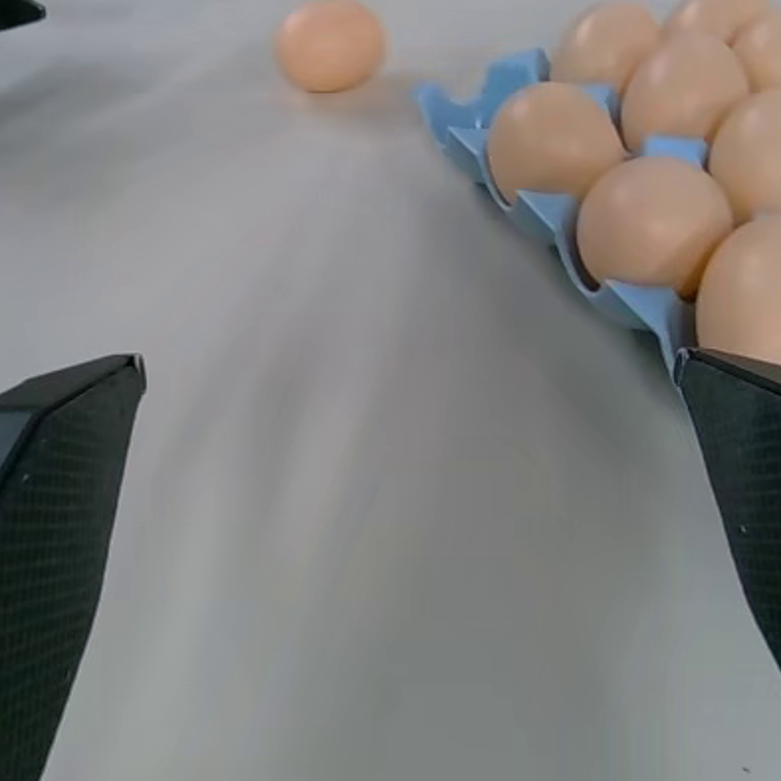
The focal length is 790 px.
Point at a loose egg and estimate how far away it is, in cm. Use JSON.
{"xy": [334, 42], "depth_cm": 33.5}
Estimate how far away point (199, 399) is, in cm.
22.6
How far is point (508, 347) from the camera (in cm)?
22.9
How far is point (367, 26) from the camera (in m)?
0.34
